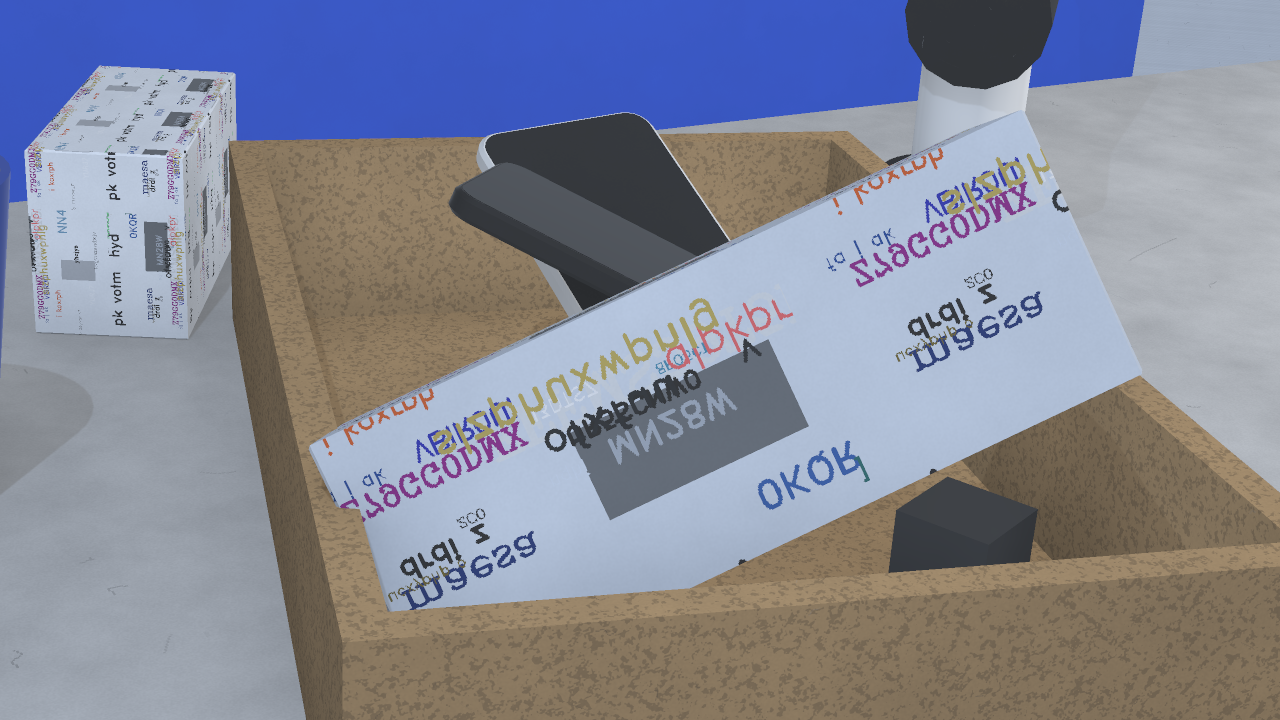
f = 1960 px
Report the depth value at the point at [954, 426]. Answer: 0.499 m.
Report the depth value at the point at [359, 183]. Answer: 0.781 m.
Report the depth value at the point at [1171, 666]. Answer: 0.501 m.
Report the depth value at the box at [743, 390]. Answer: 0.497 m.
Report the depth value at the point at [532, 671]. Answer: 0.452 m.
Report the depth value at the point at [942, 565]. Answer: 0.596 m.
Is distance camera to the point at [170, 262] smaller than 1 m? Reply YES or NO. Answer: YES.
What distance is the point at [1261, 311] from the camera at? Answer: 0.881 m.
